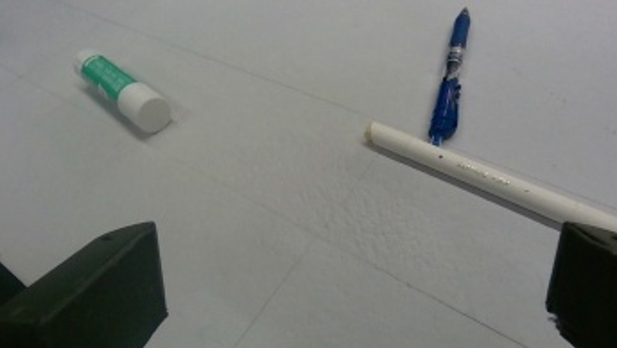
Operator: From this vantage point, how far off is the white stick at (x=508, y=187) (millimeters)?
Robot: 210 mm
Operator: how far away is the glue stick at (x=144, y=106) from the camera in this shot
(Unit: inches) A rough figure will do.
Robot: 10 in
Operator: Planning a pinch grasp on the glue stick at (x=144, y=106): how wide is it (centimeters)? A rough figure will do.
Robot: 2 cm
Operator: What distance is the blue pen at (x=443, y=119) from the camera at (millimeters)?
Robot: 240 mm
